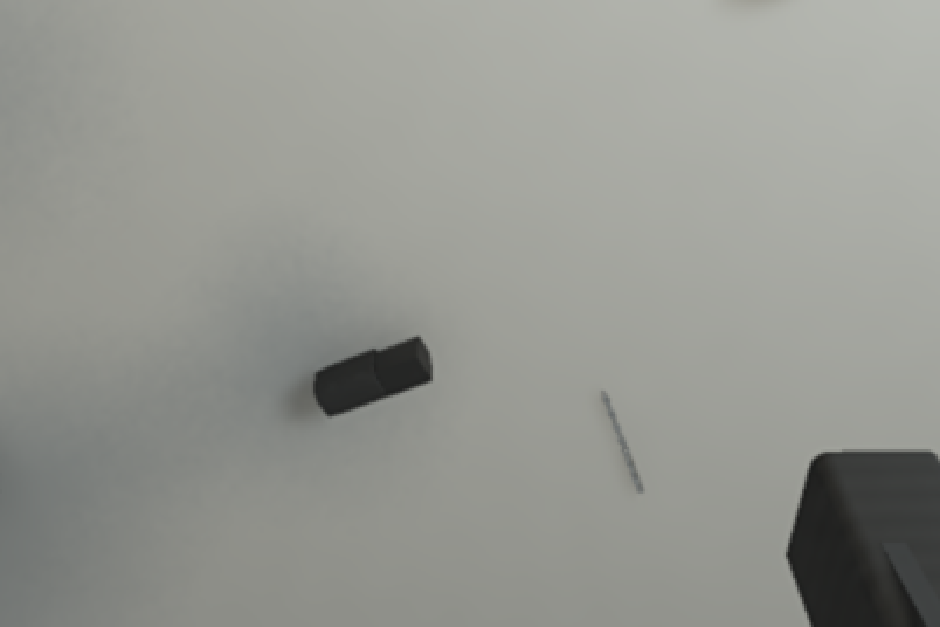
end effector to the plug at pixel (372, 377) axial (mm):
269
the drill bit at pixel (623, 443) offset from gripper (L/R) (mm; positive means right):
96
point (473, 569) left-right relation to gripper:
right
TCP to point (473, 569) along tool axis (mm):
286
